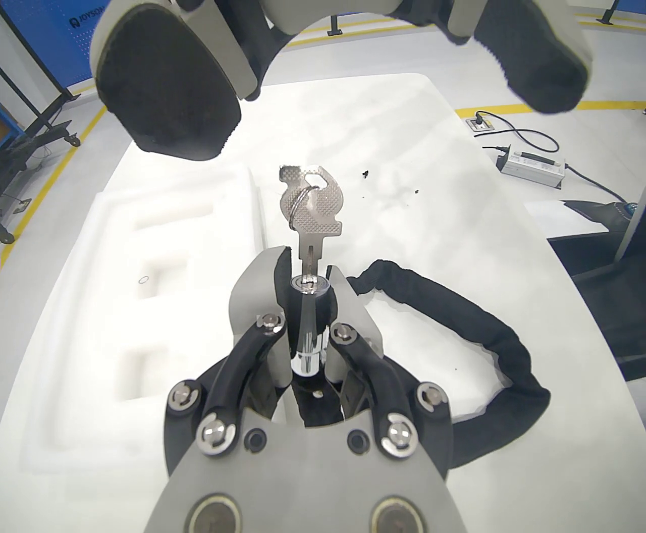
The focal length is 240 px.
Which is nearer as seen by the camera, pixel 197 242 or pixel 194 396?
pixel 194 396

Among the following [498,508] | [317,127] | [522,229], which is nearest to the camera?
[498,508]

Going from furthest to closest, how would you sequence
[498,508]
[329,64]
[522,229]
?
[329,64] > [522,229] > [498,508]

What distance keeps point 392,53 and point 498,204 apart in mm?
2359

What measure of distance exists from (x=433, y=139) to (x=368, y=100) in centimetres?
15.9

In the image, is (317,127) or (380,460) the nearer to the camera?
(380,460)

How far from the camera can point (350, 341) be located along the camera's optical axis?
8.3cm

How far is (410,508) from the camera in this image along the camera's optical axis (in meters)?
0.047

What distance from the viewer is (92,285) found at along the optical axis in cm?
24.5

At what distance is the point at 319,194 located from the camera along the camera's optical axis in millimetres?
102

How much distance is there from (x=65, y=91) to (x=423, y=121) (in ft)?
12.678

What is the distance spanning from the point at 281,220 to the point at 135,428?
0.808ft

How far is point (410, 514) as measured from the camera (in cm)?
4.7

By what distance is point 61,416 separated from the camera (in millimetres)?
179

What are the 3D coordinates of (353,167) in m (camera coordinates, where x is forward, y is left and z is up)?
(0.348, -0.065, 0.149)

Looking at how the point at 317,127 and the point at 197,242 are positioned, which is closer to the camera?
the point at 197,242

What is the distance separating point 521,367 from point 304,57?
267.4 centimetres

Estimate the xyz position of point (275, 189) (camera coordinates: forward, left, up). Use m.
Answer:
(0.339, 0.047, 0.115)

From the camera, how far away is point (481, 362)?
202mm

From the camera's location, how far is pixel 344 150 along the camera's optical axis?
370mm

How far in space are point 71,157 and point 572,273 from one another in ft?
9.310

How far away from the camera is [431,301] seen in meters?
0.220

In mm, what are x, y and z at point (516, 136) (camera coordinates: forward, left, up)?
(1189, -1089, 705)
